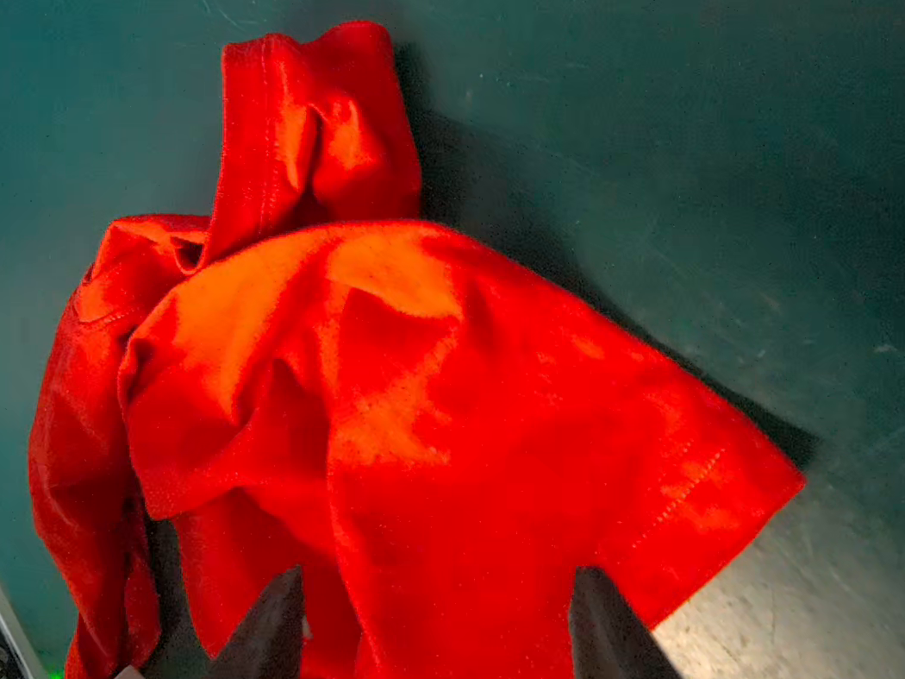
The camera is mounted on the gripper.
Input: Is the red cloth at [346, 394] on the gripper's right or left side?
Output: left
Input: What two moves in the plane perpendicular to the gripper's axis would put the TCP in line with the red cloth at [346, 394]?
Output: 0.024 metres to the left; 0.025 metres down
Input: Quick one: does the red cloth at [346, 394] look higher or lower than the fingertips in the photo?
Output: higher
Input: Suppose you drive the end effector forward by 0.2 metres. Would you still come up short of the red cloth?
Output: no
